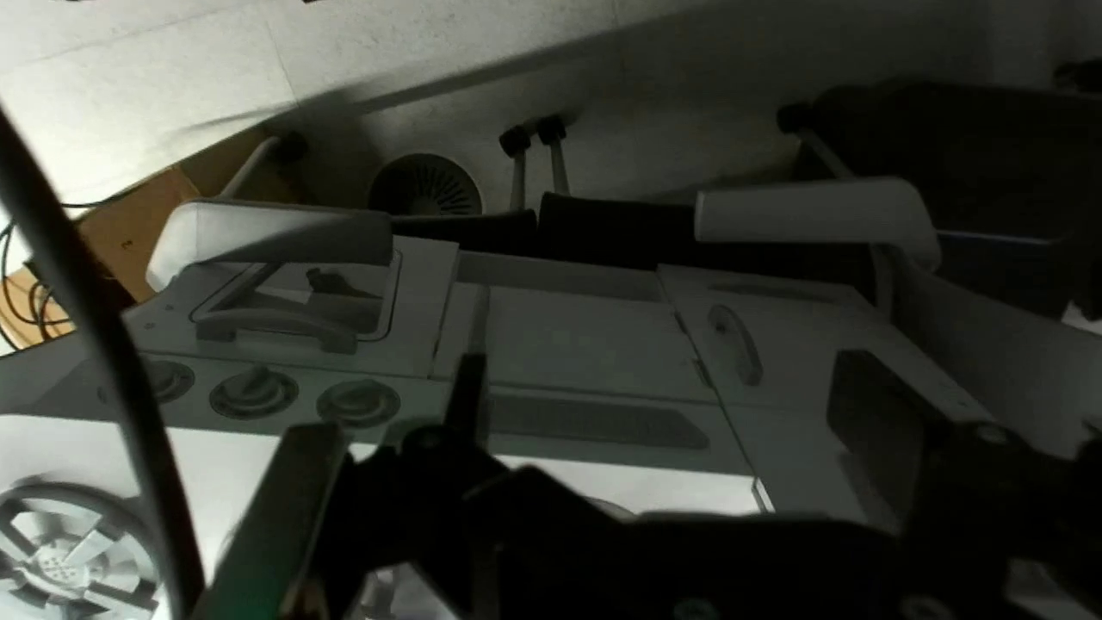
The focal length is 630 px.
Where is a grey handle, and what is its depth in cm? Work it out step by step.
Pixel: (216, 328)
Opposite edges: (196, 320), (356, 336)
Span in pixels = sqrt((356 - 196)^2 + (336 - 320)^2) = 161 px
Actual span: about 12.6 cm
Depth = focal length * actual span / span in pixels = 630 * 12.6 / 161 = 49.3 cm
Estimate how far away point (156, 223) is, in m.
0.93
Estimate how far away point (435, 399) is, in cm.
48.4
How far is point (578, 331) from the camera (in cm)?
62.1
